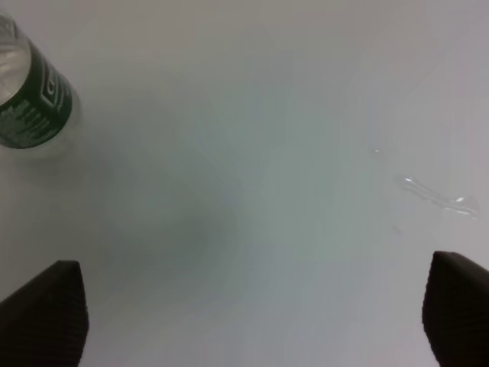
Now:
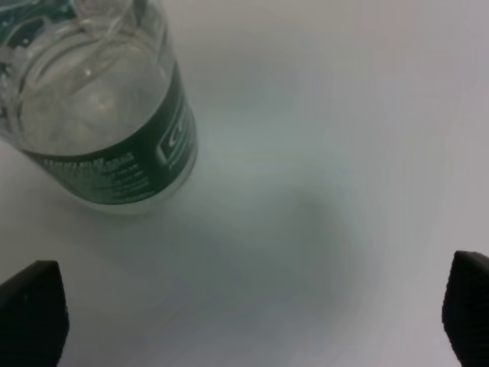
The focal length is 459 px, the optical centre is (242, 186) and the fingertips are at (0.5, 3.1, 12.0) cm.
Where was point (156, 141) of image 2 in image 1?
[38, 90]
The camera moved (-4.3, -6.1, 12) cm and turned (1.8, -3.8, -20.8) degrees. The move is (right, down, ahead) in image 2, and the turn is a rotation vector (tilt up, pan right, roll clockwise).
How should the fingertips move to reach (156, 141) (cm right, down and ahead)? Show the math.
Match in image 1: (38, 90)
Lens distortion: small
Corrected for the turn = (38, 90) rotated by (-1.8, 3.8, 20.8) degrees = (117, 48)
Shift in y = 48 - 141 = -93 px
Pixels from centre = 48 - 186 = -138 px
Depth = (focal length × move down - pixels from centre × move ahead) / shift = (459 × (-6.1) - (-138) × 12) / (-93) = (-2799.9 - (-1656)) / (-93) = -1143.9 / (-93) = 12.3 cm
Right of the camera = (x - centre x) × depth / focal length = (156 - 242) × 12.3 / 459 = -2.3 cm
Down from the camera = (y - centre y) × depth / focal length = (141 - 186) × 12.3 / 459 = -1.2 cm
Offset = (right, down, depth) - fingertips = (-2.3, -1.2, 12.3) - (0.5, 3.1, 12.0) = (-2.8, -4.3, 0.3) cm
Would closing now pinch that exact spot? no
